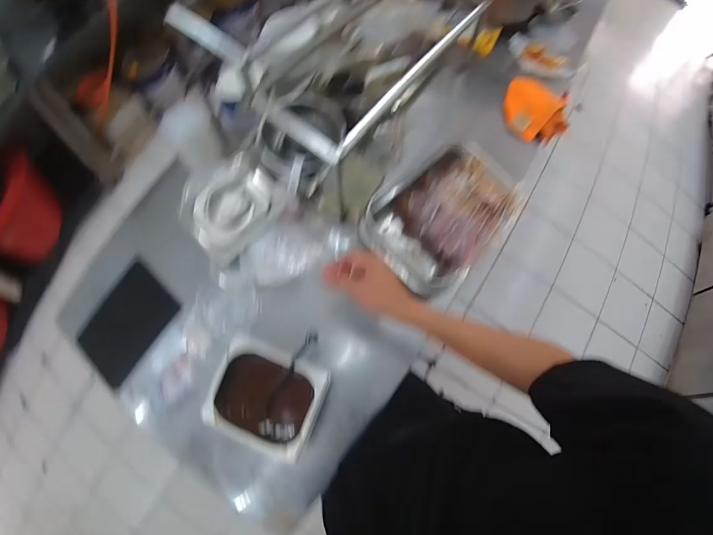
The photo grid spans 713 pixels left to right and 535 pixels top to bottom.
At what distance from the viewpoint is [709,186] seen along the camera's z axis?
173.6cm

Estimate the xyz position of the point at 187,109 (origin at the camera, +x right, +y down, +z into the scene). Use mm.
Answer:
(-387, -346, 752)

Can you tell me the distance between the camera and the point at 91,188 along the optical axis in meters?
1.60

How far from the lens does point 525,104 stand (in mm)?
834

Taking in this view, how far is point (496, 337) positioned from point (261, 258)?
0.44 meters

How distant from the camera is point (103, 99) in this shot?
1349 millimetres

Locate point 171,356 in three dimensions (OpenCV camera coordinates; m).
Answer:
(-0.368, 0.178, 0.686)

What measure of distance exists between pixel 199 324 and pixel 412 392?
0.46m

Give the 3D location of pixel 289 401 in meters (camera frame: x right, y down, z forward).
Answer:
(-0.118, 0.233, 0.635)

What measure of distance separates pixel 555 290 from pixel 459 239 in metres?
1.19

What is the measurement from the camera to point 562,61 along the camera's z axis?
95.0 centimetres

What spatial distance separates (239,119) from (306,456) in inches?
27.76

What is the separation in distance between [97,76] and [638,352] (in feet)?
9.32

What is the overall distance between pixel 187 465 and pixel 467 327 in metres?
0.64

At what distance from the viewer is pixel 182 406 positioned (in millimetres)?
643

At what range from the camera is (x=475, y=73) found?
94.0cm

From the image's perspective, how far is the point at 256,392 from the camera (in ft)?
2.05

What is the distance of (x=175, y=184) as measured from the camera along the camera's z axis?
2.486 ft
